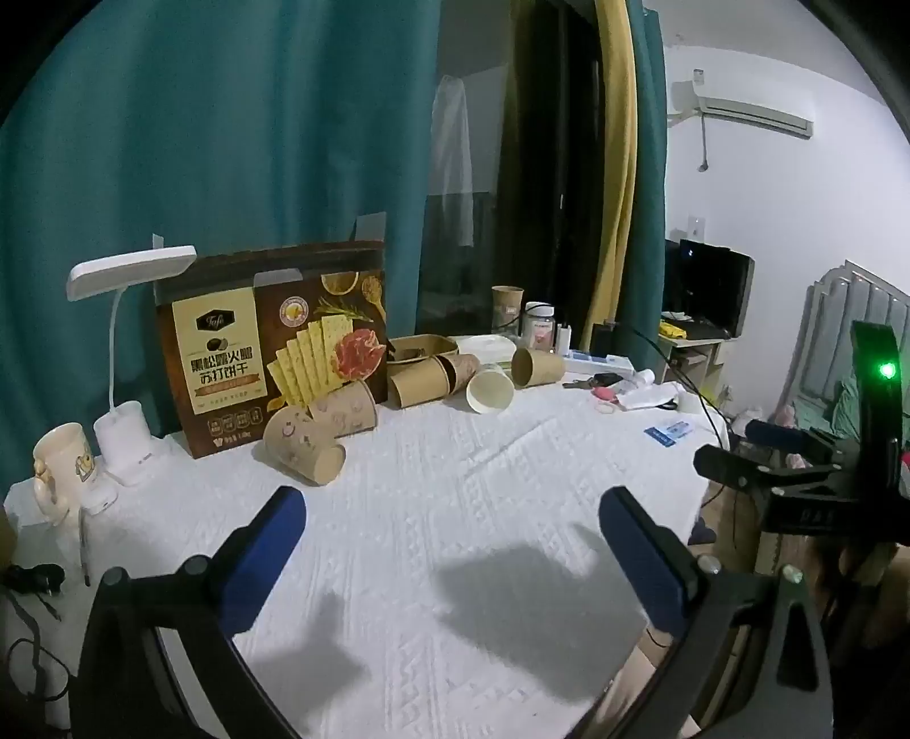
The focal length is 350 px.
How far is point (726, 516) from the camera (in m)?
1.20
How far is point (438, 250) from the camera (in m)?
1.42
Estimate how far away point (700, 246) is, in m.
1.49
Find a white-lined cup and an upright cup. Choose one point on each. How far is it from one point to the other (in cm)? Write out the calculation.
White-lined cup: pixel (488, 390), depth ≈ 54.9 cm
Upright cup: pixel (507, 307), depth ≈ 78.9 cm
Gap in the image plane ≈ 20.3 cm
Depth gap = 78.9 − 54.9 = 24.0 cm
Straight-line distance = √(gap in the image plane² + depth gap²) = √(20.3² + 24.0²) = 31.4 cm
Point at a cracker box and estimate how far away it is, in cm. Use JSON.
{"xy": [273, 347], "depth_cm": 42.2}
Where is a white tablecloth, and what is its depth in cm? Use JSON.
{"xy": [455, 501], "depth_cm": 37.5}
